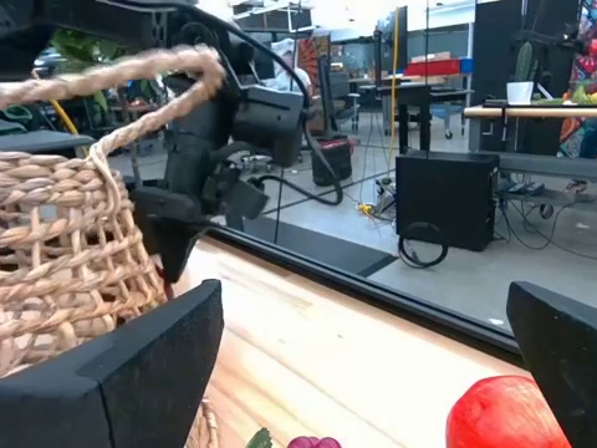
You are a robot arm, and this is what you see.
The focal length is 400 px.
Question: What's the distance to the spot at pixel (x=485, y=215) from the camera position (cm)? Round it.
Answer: I'd estimate 254 centimetres.

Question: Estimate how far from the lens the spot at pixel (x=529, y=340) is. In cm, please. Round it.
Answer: I'd estimate 9 centimetres.

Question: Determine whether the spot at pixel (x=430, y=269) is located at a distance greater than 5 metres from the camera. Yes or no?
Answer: no

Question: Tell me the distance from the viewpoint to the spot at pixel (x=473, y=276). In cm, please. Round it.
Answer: It's about 223 centimetres away.

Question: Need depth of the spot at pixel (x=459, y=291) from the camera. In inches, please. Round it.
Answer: Around 82 inches.

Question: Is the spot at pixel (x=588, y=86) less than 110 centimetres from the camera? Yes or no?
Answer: no

